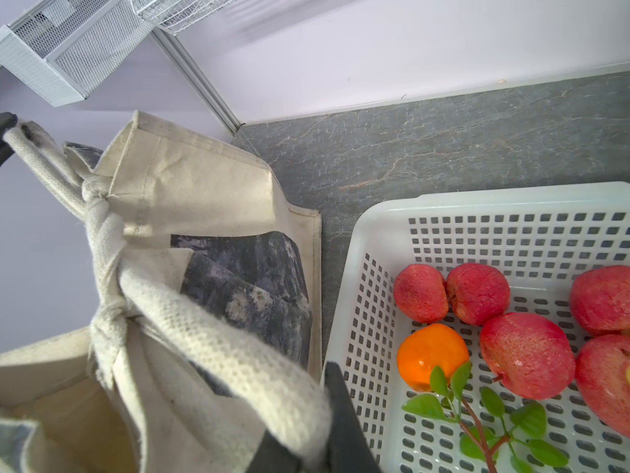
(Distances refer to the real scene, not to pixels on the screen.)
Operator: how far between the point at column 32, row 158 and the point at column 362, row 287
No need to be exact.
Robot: About 322 millimetres, straight-line.
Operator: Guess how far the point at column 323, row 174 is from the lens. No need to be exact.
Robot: It's 501 millimetres away.
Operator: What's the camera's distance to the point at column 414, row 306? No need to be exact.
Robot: 266 millimetres from the camera.
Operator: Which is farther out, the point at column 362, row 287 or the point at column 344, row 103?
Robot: I think the point at column 344, row 103.
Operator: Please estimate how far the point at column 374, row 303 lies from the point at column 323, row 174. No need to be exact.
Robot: Around 288 millimetres, point to point.
